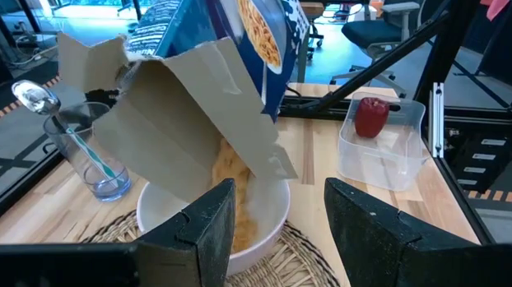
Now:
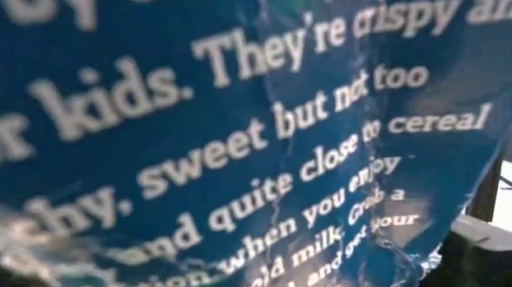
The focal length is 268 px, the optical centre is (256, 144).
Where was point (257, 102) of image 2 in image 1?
moved
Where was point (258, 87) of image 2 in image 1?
moved
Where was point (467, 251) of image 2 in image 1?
on the gripper
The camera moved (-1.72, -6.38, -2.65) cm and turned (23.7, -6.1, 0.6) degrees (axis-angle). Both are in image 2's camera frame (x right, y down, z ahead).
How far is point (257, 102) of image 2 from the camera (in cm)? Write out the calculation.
Same point in image 1: it moved, so can't triangulate
Depth ≈ 5.0 cm
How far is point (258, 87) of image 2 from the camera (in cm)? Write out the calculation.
Same point in image 1: it moved, so can't triangulate
Depth ≈ 5.0 cm
